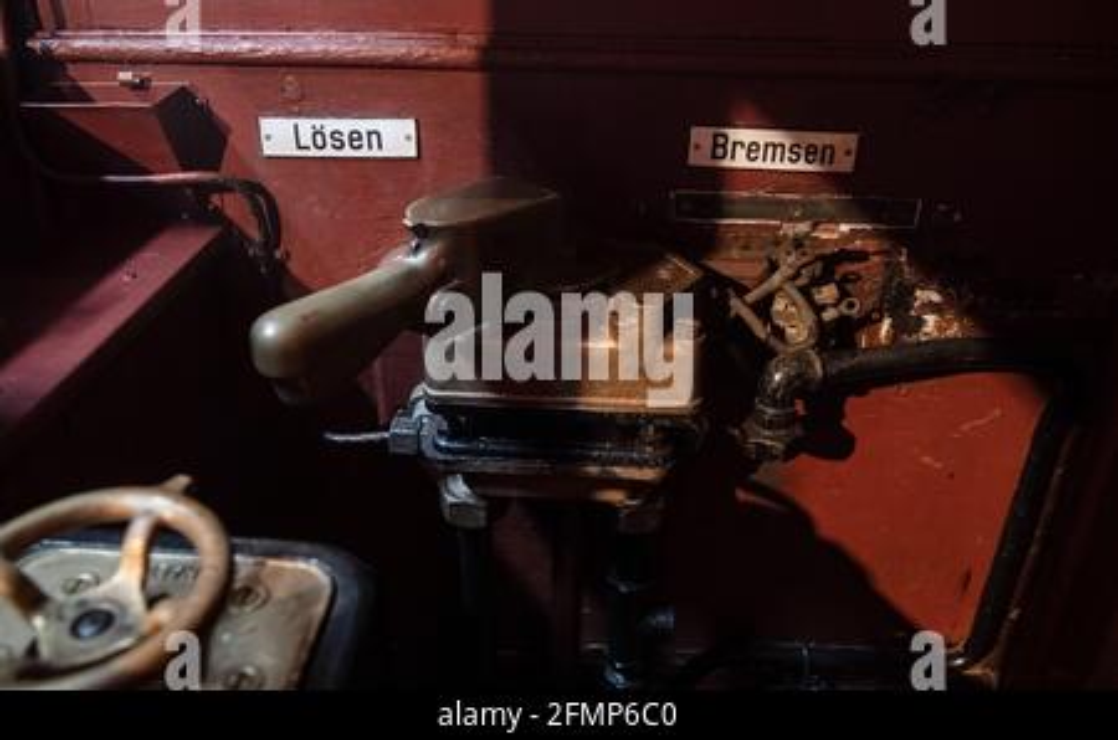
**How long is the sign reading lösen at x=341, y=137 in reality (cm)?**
12.1cm

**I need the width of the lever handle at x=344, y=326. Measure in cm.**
4.6cm

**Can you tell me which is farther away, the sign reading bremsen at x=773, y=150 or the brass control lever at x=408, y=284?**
the sign reading bremsen

